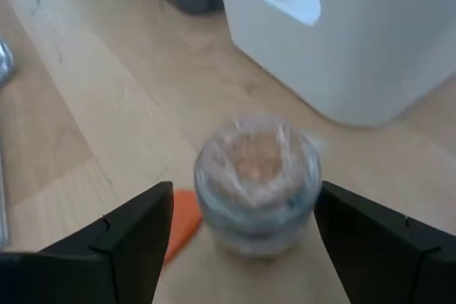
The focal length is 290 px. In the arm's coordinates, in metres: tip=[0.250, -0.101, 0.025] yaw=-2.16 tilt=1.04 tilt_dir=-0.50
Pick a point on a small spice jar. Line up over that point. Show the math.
Small spice jar: pixel (258, 187)
Going straight down, the gripper lands at: (242, 191)
Gap right in the image: about 0.005 m
Gap up in the image: about -0.013 m
Image right, in the arm's axes = (cos(yaw), sin(yaw)) = (cos(-2.16), sin(-2.16)) = (-0.556, -0.831)
Image up, in the arm's axes = (-sin(yaw), cos(yaw)) = (0.831, -0.556)
Move = gap right * image right + gap up * image up = 0.005 * (-0.556, -0.831) + (-0.013) * (0.831, -0.556) = (-0.014, 0.003) m
Goal = tip + move = (0.250, -0.101) + (-0.014, 0.003) = (0.236, -0.098) m
Length of the move = sqrt((-0.014)^2 + 0.003^2) = 0.014 m
Lined up already (within 0.02 m)? 0.014 < 0.02, so yes
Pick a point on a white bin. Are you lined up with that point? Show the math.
White bin: pixel (376, 39)
Going straight down, the gripper lands at: (242, 191)
Gap right in the image: about 0.053 m
Gap up in the image: about 0.040 m
Image right, in the arm's axes = (cos(yaw), sin(yaw)) = (cos(-2.16), sin(-2.16)) = (-0.556, -0.831)
Image up, in the arm's axes = (-sin(yaw), cos(yaw)) = (0.831, -0.556)
Move = gap right * image right + gap up * image up = 0.053 * (-0.556, -0.831) + 0.040 * (0.831, -0.556) = (0.004, -0.066) m
Goal = tip + move = (0.250, -0.101) + (0.004, -0.066) = (0.254, -0.167) m
Length of the move = sqrt(0.004^2 + (-0.066)^2) = 0.066 m
Lined up (within 0.02 m)? 0.066 >= 0.02, so no
